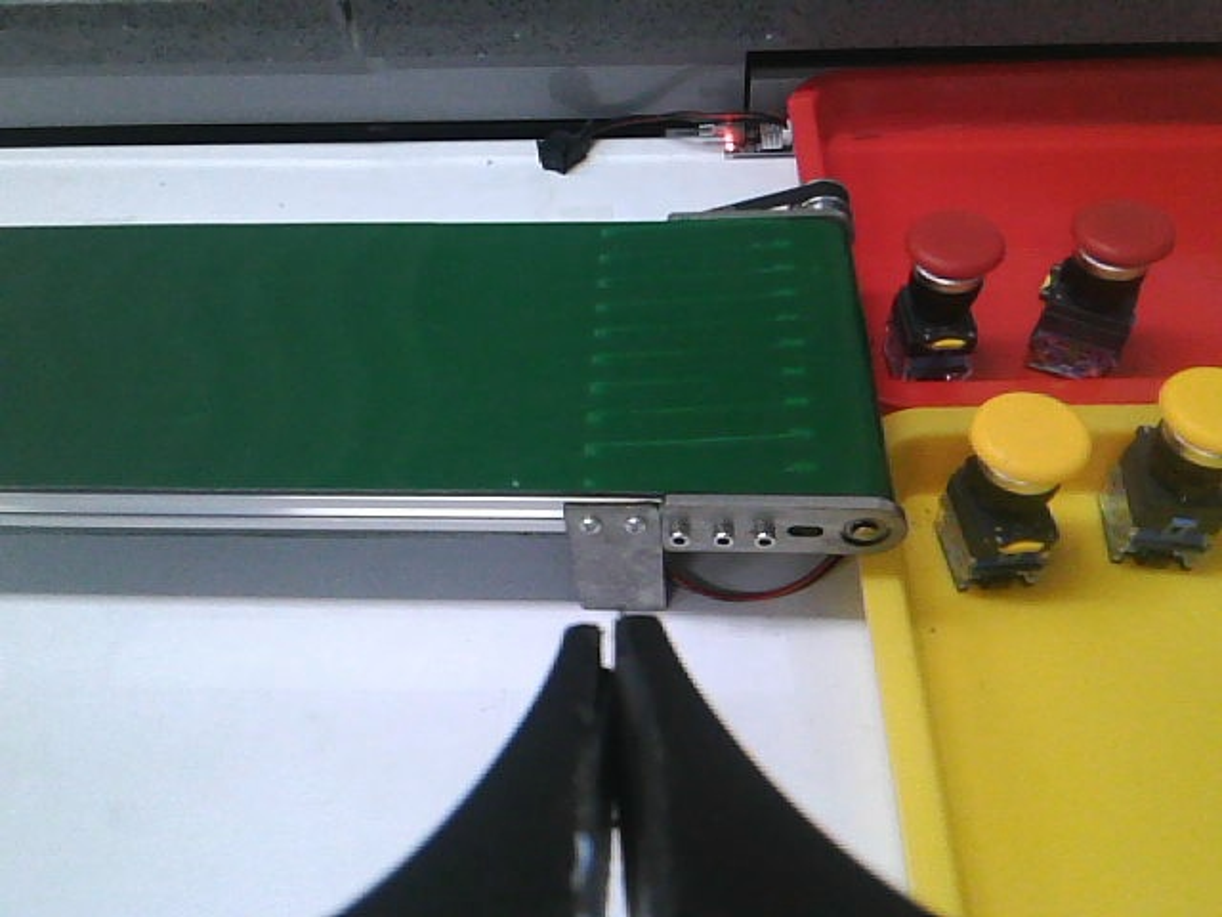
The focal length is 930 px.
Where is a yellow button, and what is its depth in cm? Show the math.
Location: (1028, 438)
Edge pixels: (994, 397), (1064, 480)
Size in pixels = sqrt((1064 - 994)^2 + (480 - 397)^2) = 109 px
Real size: about 3.6 cm
Distance from the camera = focal length * real size / size in pixels = 930 * 3.6 / 109 = 30.7 cm
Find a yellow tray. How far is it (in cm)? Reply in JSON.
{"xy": [1054, 705], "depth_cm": 32.5}
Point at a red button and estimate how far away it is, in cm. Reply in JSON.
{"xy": [951, 243], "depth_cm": 37.2}
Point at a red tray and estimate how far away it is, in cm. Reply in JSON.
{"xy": [1020, 144], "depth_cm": 53.8}
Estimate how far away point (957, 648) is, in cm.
34.2
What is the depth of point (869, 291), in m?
0.470
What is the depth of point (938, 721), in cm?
32.5
